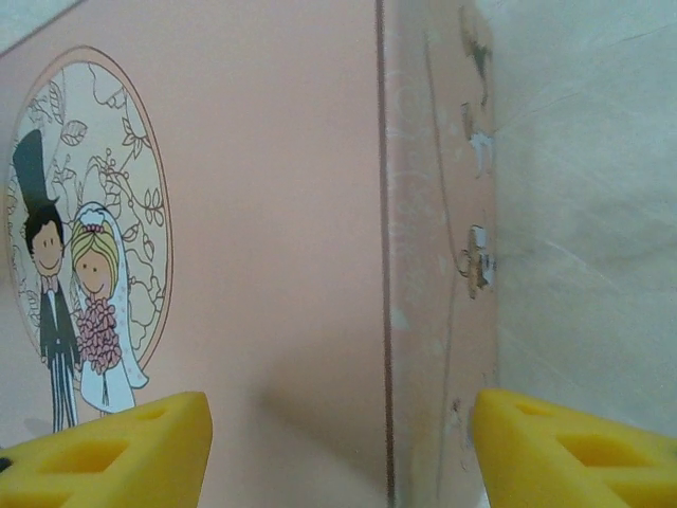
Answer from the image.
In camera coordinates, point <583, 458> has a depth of 0.072 m.
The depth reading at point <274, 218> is 0.091 m.
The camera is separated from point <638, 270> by 0.125 m.
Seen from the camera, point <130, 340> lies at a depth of 0.127 m.
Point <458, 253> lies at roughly 0.108 m from the camera.
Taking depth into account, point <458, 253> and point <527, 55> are 0.080 m apart.
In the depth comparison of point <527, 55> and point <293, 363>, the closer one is point <293, 363>.
